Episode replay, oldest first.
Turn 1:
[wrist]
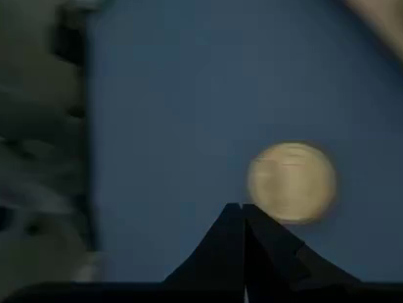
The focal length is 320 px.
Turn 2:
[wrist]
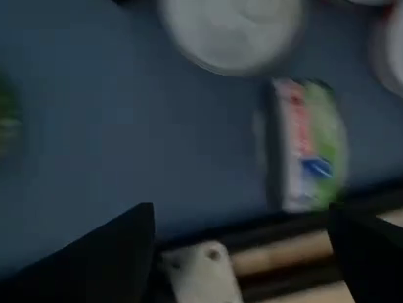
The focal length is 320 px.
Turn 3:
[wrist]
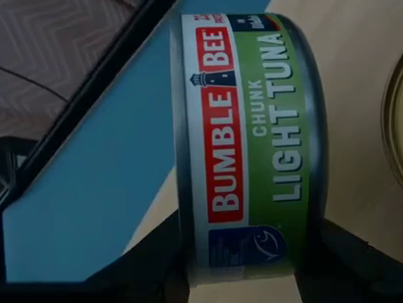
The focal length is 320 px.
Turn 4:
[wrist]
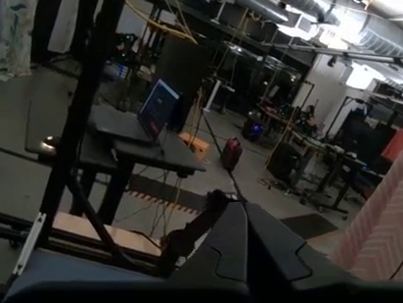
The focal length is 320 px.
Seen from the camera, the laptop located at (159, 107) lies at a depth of 157.8 centimeters.
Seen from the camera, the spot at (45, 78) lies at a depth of 528.6 centimeters.
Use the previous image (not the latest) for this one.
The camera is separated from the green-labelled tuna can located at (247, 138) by 7.3 centimeters.
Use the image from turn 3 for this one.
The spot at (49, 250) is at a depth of 39.9 centimeters.
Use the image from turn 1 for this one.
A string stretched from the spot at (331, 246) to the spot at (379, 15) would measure 22.6 centimeters.
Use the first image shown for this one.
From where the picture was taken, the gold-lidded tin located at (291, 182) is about 31.0 centimeters away.
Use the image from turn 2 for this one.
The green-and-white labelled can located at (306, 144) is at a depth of 17.0 centimeters.
